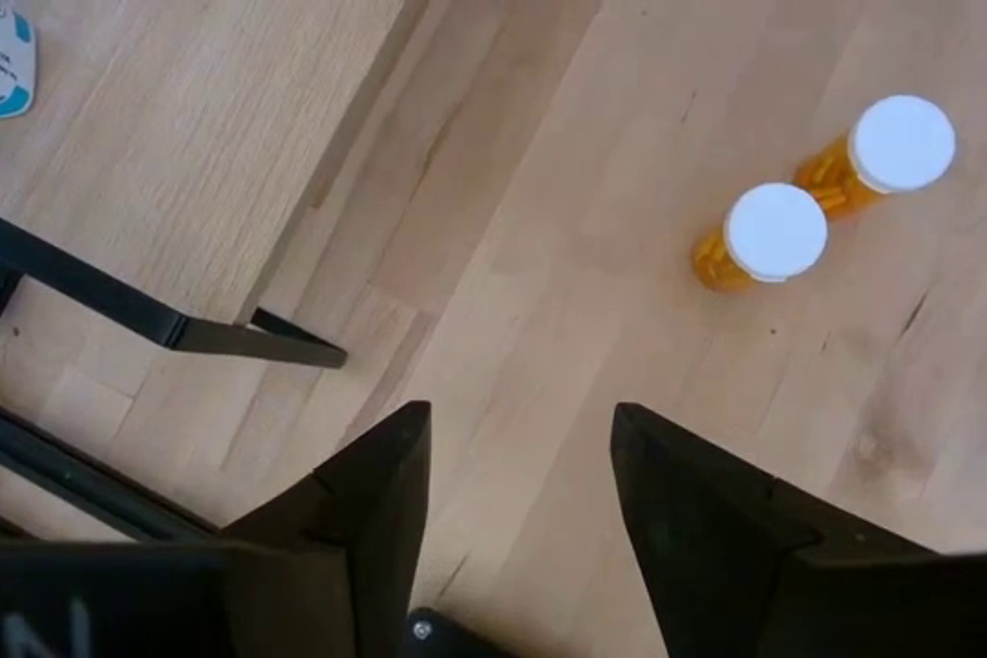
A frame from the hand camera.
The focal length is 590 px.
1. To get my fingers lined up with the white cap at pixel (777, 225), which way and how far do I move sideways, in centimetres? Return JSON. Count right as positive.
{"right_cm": 12.9}
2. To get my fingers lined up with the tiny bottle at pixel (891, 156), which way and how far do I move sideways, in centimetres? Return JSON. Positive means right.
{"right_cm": 18.3}
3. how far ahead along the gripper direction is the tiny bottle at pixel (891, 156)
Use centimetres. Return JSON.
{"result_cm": 18.4}
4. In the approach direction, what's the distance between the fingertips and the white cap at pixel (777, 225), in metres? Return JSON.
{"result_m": 0.170}
